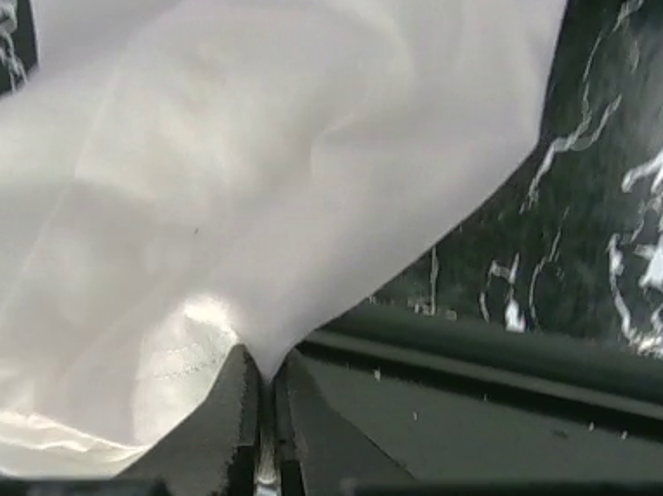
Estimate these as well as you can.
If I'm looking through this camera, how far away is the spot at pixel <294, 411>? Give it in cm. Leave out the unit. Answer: 10.4
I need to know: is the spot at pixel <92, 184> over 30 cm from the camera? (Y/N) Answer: N
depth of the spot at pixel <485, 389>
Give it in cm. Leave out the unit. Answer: 30.8
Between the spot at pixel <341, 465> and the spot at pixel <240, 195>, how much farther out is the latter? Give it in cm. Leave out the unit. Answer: 11.7
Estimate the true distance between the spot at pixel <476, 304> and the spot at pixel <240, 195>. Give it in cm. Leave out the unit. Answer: 12.6
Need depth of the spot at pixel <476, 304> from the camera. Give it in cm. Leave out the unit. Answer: 28.4
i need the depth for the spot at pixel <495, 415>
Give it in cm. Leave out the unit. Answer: 30.9
